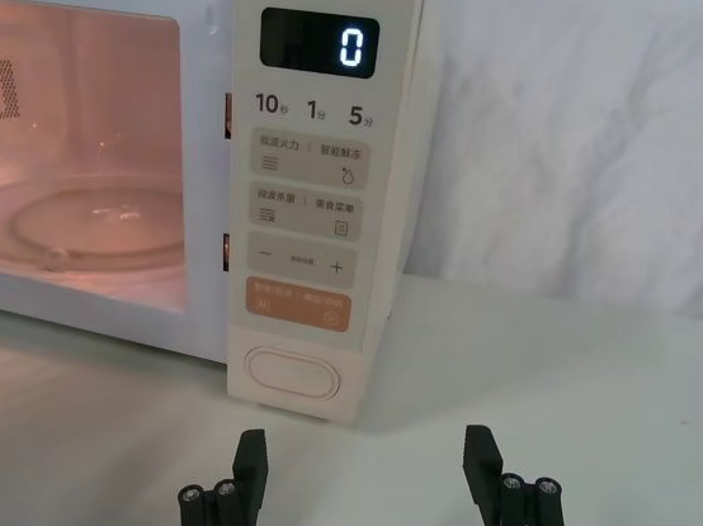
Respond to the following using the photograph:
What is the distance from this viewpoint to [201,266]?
0.280 metres

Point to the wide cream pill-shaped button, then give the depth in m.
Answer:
(293, 375), 0.290 m

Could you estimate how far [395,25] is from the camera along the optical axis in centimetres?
21.2

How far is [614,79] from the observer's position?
51.9 cm

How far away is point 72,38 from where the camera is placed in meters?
0.556

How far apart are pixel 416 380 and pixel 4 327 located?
31.1 centimetres

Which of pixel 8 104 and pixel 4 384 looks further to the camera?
pixel 8 104

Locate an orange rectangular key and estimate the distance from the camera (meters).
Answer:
(301, 304), 0.270 meters

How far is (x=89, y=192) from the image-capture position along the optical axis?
513 millimetres

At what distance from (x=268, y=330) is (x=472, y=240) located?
38.4 cm

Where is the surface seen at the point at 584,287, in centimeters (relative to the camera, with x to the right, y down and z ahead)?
(28.0, 2.9, 60.1)

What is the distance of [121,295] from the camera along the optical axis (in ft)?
1.117

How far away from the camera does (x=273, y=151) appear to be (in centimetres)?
24.2

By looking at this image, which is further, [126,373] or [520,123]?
[520,123]

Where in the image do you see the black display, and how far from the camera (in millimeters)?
(319,41), 220 millimeters

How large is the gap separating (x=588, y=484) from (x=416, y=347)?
6.38 inches

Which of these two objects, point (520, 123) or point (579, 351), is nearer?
point (579, 351)

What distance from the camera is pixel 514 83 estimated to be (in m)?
0.537

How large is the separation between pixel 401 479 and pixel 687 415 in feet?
0.786

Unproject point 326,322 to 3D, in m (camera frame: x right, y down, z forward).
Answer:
(-0.014, 0.033, 0.271)
